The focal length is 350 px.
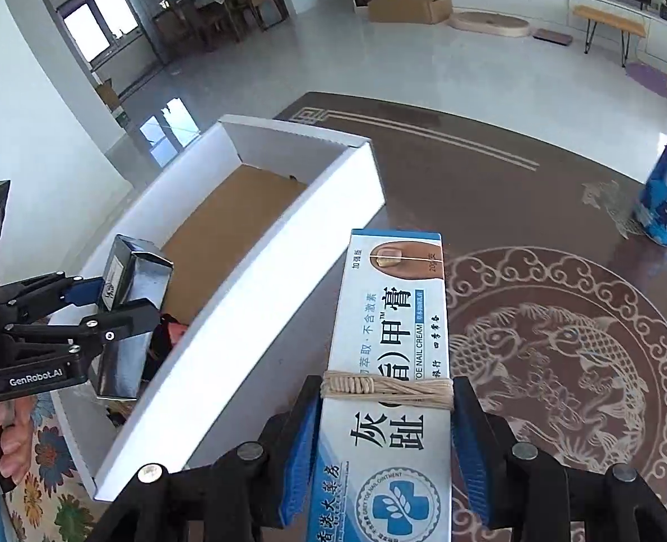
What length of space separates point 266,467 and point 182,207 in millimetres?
590

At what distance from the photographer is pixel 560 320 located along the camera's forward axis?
0.276 m

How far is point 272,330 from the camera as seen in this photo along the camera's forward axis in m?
0.410

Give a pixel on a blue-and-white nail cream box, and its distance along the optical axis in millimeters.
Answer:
(390,417), 99 millimeters

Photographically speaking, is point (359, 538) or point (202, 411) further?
point (202, 411)

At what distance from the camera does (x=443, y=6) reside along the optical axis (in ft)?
5.799

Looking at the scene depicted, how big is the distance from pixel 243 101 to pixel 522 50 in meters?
1.772

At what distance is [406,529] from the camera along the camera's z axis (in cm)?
7.5

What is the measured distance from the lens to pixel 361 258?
14.6 centimetres

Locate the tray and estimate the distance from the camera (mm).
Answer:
(278, 271), 376 mm

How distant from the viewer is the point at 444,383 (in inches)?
4.14

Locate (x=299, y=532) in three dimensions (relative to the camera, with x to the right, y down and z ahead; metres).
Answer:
(-0.047, 0.272, 0.288)

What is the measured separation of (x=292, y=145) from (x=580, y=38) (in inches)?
85.26

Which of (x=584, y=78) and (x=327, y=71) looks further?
(x=327, y=71)

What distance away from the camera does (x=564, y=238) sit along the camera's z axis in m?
0.316

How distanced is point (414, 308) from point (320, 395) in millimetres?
49

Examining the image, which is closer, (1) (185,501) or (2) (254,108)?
(1) (185,501)

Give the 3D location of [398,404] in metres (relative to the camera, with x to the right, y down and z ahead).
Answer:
(0.020, 0.042, 0.101)

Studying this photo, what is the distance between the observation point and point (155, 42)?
9.807ft
